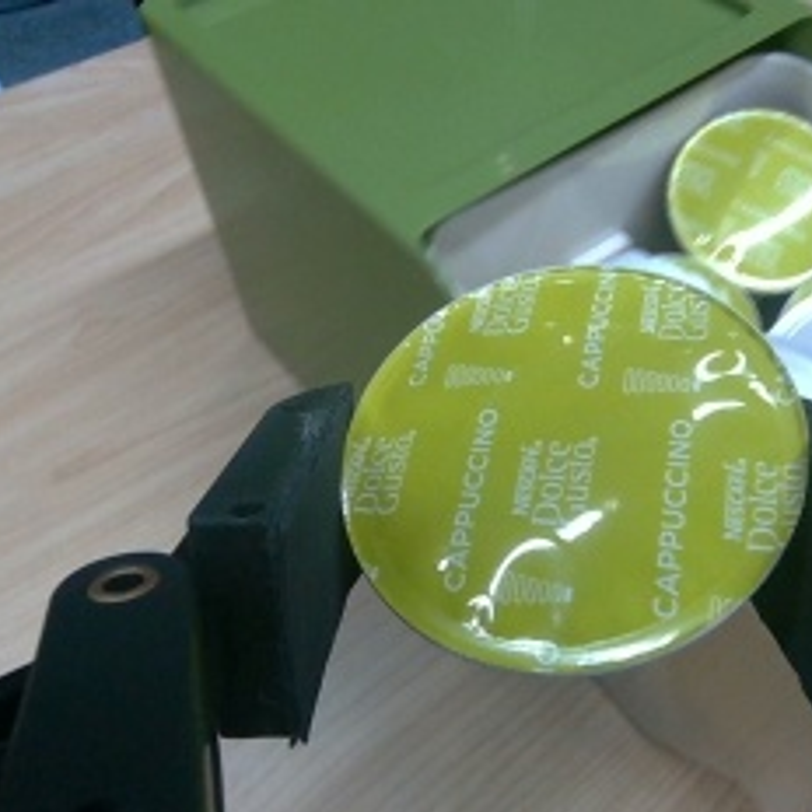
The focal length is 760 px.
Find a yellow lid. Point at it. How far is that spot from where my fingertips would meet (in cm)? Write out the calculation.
Where the fingertips would meet: at (540, 471), depth ≈ 11.4 cm
Yellow lid: at (575, 463), depth ≈ 8.5 cm
Ahead = object depth - fingertip depth = 8.5 - 11.4 = -2.9 cm
Right of the fingertips ≈ 0.2 cm
Down from the fingertips ≈ -0.3 cm
Total distance = √(ahead² + right² + down²) = √((-2.9)² + 0.2² + (-0.3)²) = 2.9 cm
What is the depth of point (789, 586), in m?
0.089
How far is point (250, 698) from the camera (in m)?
0.076
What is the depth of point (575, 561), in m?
0.081
